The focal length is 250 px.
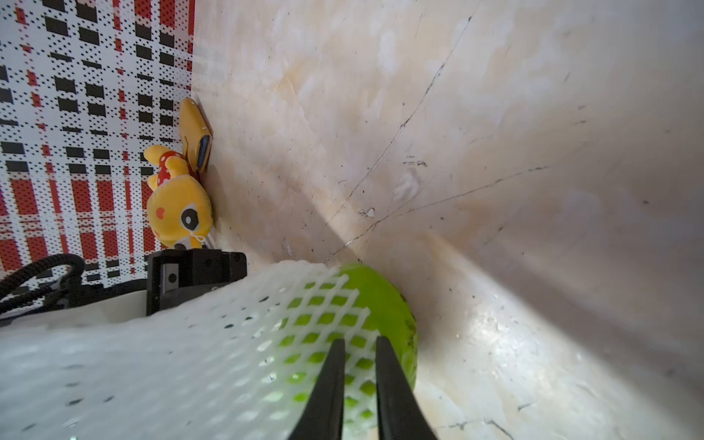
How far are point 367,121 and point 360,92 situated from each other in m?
0.02

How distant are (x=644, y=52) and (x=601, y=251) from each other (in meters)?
0.06

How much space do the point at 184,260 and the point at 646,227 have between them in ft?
0.83

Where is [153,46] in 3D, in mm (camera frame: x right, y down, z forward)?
(-372, -294, 455)

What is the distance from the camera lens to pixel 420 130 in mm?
140

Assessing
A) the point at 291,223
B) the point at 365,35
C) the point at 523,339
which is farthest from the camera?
the point at 291,223

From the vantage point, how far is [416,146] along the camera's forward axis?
14.2 cm

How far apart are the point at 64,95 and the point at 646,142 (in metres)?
0.70

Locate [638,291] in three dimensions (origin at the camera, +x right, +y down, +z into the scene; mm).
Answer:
(100, 25, 86)

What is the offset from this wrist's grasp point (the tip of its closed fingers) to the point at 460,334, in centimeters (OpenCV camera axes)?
(5.6, 0.8, 3.7)

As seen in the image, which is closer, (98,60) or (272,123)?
(272,123)

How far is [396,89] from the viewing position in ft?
0.49

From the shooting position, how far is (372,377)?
0.10 m

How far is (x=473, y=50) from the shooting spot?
118mm

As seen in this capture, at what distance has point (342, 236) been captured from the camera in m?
0.19

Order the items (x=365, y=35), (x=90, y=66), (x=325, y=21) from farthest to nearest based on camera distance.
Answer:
(x=90, y=66) → (x=325, y=21) → (x=365, y=35)

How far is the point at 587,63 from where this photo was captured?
91 millimetres

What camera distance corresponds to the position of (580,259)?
3.78 inches

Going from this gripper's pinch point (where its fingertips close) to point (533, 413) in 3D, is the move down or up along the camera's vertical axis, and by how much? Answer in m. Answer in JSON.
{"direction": "down", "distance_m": 0.032}

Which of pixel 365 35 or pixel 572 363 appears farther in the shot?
pixel 365 35

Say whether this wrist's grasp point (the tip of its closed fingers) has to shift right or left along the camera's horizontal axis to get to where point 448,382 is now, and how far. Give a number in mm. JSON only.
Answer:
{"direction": "right", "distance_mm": 53}

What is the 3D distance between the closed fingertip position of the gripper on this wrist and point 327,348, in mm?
17

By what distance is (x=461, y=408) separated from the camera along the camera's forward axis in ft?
0.44

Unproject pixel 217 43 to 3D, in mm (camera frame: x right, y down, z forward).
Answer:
(-195, -230, 351)

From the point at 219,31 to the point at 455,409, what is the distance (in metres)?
0.47

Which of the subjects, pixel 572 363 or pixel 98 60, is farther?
pixel 98 60

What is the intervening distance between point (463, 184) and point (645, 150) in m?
0.06
